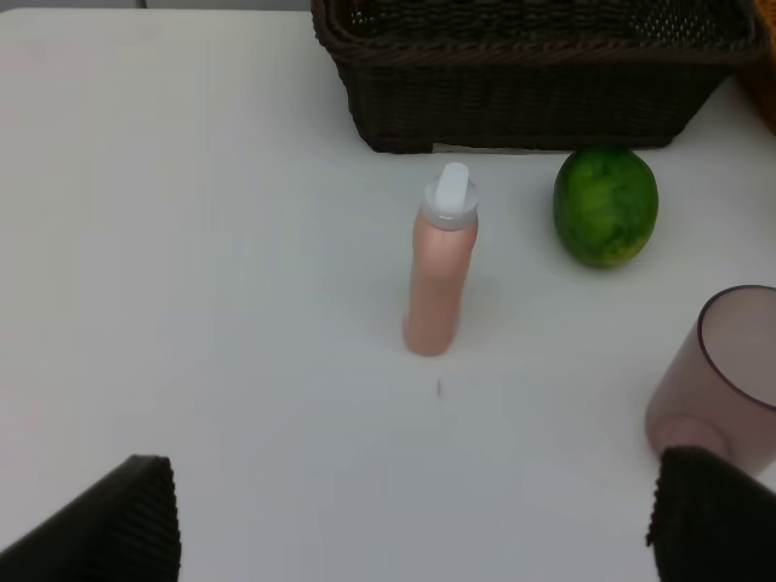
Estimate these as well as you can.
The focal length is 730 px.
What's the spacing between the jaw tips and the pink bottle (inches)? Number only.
10.0

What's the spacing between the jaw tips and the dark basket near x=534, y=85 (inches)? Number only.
15.9

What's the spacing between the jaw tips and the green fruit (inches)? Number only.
13.8

